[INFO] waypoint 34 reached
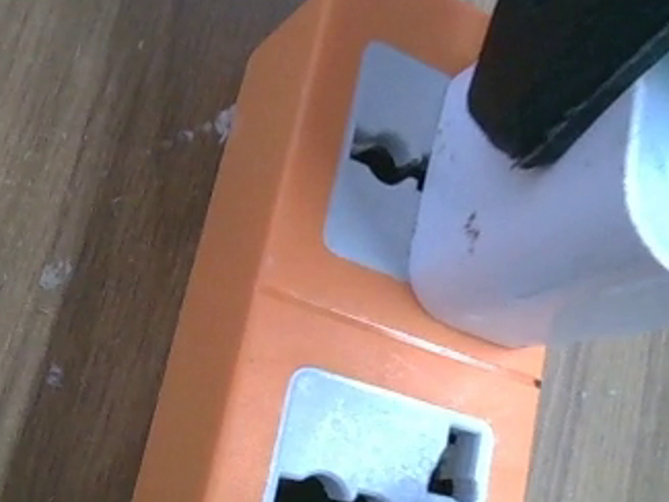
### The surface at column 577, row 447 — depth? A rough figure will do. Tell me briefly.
The surface at column 577, row 447 sits about 16 cm away.

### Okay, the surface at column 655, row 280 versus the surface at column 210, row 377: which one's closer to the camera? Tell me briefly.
The surface at column 655, row 280 is closest.

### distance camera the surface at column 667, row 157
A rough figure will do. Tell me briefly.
Its depth is about 8 cm.

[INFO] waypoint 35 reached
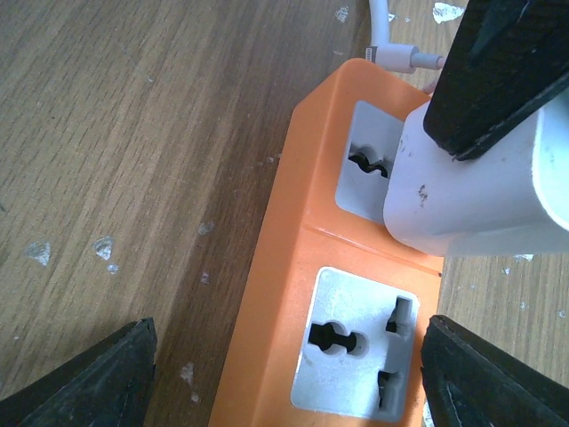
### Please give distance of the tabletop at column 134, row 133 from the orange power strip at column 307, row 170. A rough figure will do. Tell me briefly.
About 5 cm, straight-line.

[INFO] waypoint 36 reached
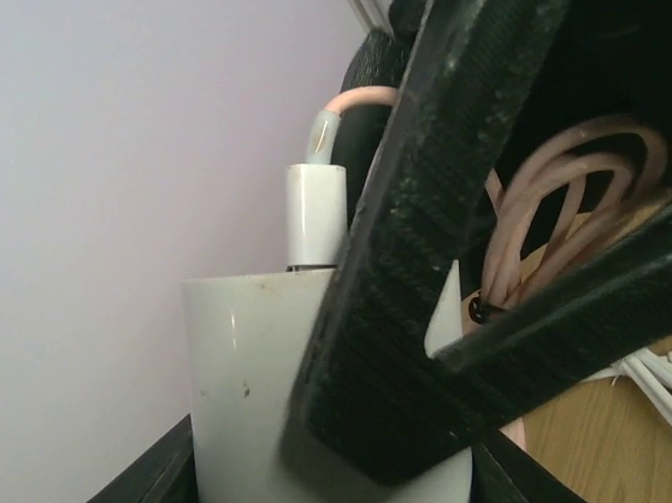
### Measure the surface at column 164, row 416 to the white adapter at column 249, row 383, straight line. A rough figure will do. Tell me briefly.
I get 48 cm.

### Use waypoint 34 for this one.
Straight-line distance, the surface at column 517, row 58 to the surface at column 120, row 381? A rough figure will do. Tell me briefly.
roughly 8 cm

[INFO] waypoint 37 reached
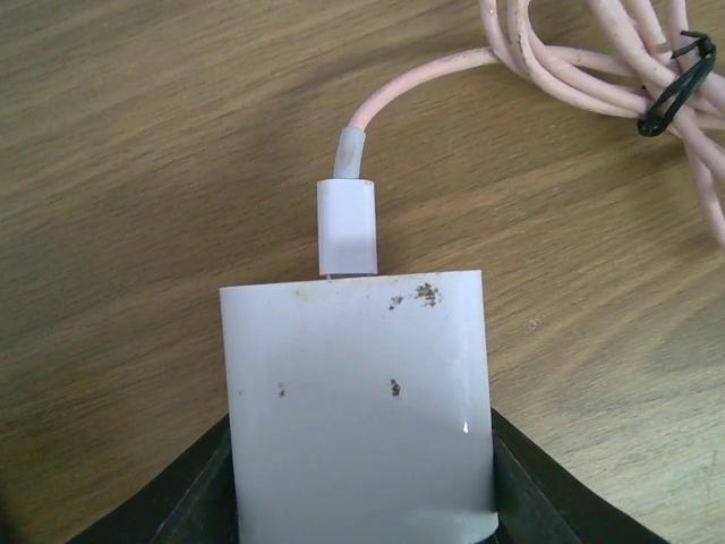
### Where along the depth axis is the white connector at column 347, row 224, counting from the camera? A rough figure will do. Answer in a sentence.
The white connector at column 347, row 224 sits about 8 cm away.

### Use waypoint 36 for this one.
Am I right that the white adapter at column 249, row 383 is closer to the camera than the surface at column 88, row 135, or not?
yes

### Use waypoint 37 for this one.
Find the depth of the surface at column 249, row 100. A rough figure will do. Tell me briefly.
I'd estimate 10 cm.

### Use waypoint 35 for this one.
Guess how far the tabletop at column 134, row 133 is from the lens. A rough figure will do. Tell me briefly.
Roughly 11 cm.

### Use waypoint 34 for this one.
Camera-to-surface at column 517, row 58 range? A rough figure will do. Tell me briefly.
Around 9 cm.

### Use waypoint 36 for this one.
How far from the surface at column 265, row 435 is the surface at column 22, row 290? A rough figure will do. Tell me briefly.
Approximately 42 cm.

